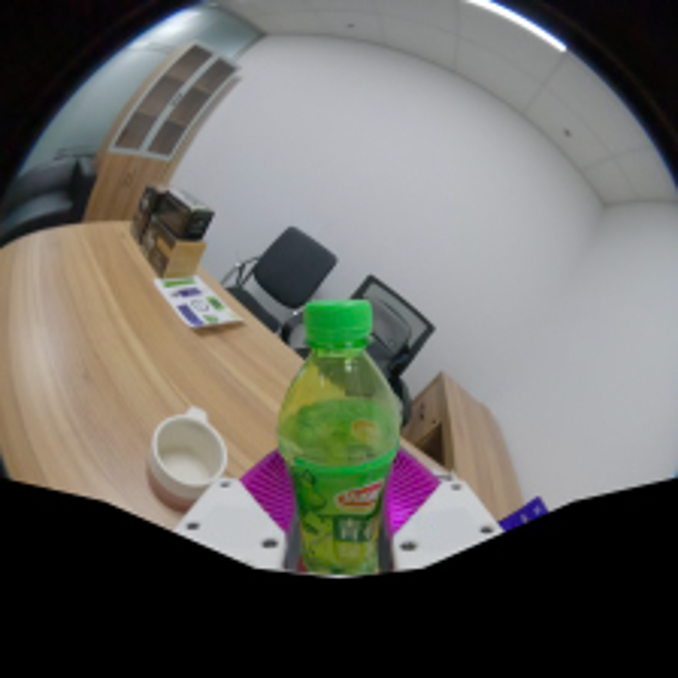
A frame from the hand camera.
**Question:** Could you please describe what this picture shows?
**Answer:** A gripper holds a green-capped drink bottle in an office with a curved wooden desk, a white cup, some boxes, dark chairs and wooden cabinets.

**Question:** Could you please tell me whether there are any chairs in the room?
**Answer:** Yes, there are chairs in the room.

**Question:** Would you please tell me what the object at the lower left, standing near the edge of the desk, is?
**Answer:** It is a white cup with a handle.

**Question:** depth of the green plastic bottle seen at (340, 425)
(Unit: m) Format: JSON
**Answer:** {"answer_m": 0.09}

